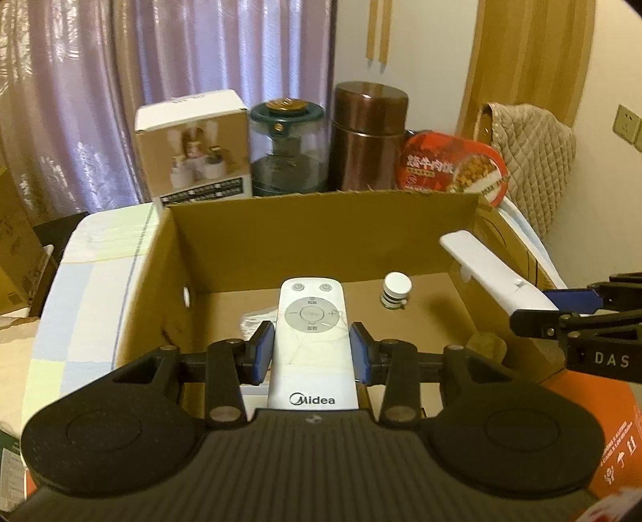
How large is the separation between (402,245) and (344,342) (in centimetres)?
21.7

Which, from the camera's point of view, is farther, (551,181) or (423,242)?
(551,181)

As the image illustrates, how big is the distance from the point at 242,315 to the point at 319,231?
0.126 m

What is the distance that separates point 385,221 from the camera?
299 mm

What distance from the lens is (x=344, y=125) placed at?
0.381 meters

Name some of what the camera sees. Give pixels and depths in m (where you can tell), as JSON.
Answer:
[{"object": "small white-capped bottle", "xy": [395, 290], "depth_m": 0.313}, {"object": "open cardboard box", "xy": [321, 224], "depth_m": 0.291}, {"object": "white Midea remote", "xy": [313, 341], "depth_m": 0.135}, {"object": "brown canister", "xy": [369, 136], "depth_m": 0.381}, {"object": "white carton", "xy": [192, 148], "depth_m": 0.306}, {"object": "glass jar", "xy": [287, 148]}]

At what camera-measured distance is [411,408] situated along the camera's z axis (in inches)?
2.43

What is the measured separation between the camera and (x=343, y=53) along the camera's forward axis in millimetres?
942

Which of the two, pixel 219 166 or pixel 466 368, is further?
pixel 219 166

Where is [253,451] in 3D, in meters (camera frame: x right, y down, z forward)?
(-0.012, 0.038, 0.048)

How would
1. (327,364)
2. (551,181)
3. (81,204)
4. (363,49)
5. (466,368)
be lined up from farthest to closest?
(81,204) → (363,49) → (551,181) → (327,364) → (466,368)

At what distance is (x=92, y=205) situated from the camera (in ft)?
3.865

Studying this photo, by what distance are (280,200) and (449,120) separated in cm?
48.2

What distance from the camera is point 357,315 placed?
326 mm

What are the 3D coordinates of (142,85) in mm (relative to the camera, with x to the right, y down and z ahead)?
(-670, -663, 894)

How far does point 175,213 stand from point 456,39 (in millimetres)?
600

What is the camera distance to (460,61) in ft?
1.480

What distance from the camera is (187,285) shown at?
292 mm
